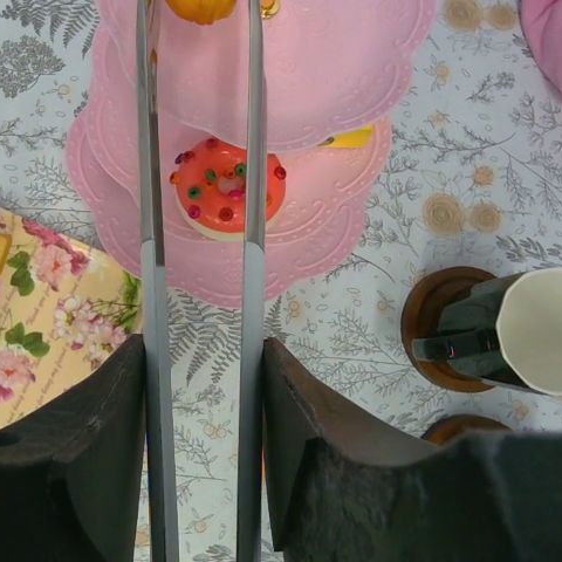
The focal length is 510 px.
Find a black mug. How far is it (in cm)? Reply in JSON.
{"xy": [528, 336], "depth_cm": 32.3}
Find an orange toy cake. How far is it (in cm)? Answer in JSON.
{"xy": [207, 180], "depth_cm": 29.8}
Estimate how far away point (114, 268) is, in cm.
41.9
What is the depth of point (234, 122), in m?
0.220
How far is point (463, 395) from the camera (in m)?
0.437
